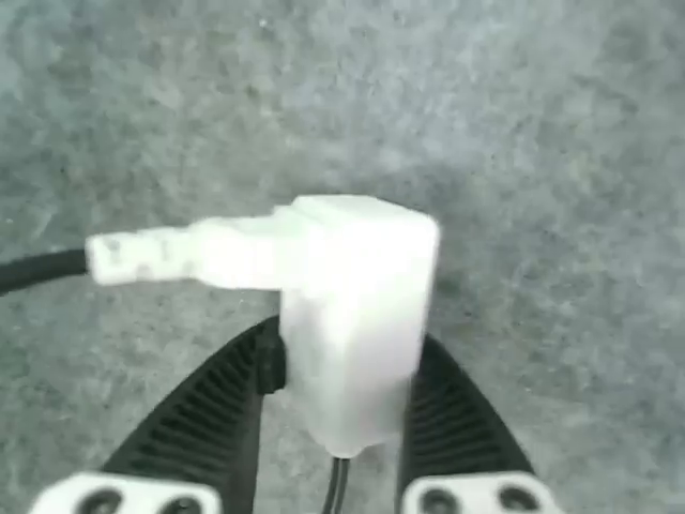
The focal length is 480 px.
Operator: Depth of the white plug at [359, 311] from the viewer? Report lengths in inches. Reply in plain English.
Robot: The camera is separated from the white plug at [359, 311] by 3.9 inches.
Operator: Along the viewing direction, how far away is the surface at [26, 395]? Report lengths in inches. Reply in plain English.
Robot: The photo places the surface at [26, 395] at a depth of 5.9 inches.
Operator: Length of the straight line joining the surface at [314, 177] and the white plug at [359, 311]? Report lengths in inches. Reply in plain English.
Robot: The segment joining the surface at [314, 177] and the white plug at [359, 311] has a length of 1.9 inches.
